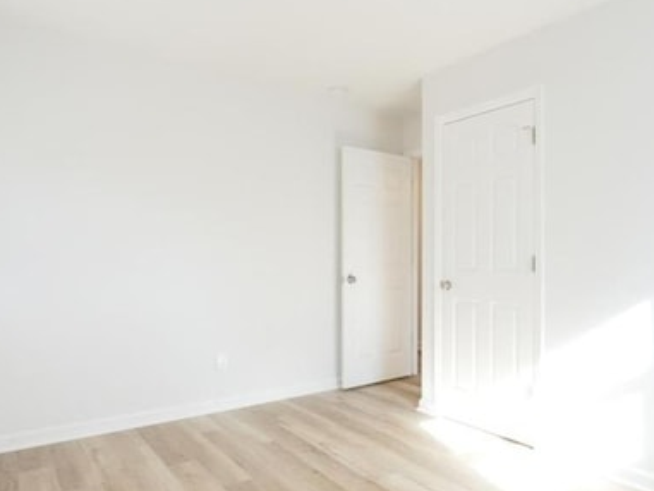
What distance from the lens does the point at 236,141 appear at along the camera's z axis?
395 cm

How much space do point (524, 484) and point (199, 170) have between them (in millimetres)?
2918

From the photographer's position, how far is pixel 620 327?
237 cm

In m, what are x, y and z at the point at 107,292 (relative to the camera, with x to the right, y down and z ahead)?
(-1.39, 0.31, 3.52)

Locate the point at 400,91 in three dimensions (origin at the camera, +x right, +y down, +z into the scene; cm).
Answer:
(62, -125, 410)

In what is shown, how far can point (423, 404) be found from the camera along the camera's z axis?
11.9 feet

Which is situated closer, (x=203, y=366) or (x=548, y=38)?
(x=548, y=38)

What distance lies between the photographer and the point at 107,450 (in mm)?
3142

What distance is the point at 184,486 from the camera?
8.51ft

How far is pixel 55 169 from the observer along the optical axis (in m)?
3.38

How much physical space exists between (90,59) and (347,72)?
165 centimetres

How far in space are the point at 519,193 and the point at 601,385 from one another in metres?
1.20

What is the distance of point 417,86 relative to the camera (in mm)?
3939

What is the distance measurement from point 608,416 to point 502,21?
2233 millimetres

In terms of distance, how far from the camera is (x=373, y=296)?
4462 millimetres

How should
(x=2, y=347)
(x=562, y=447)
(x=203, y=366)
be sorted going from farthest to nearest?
(x=203, y=366) > (x=2, y=347) > (x=562, y=447)

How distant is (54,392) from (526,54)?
3.52m

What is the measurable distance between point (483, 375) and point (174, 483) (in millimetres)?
1879

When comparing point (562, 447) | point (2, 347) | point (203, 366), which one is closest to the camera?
point (562, 447)

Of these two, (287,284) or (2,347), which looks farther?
(287,284)

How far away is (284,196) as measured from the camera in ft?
13.6

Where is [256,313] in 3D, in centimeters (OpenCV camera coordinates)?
(-52, 53, 403)

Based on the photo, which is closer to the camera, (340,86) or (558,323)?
(558,323)
